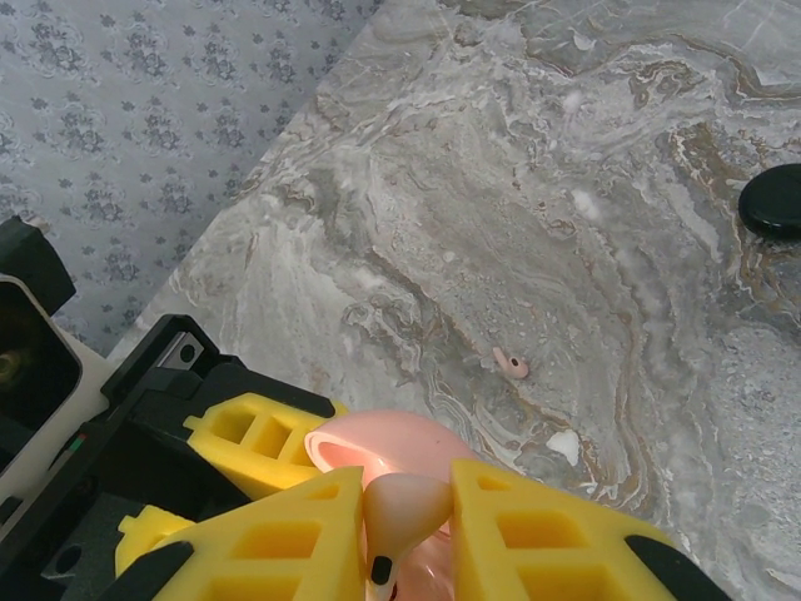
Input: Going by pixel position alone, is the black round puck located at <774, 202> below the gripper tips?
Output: no
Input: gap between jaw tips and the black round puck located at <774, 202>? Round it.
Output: 12 inches
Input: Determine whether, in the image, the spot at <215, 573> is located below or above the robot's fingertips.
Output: below
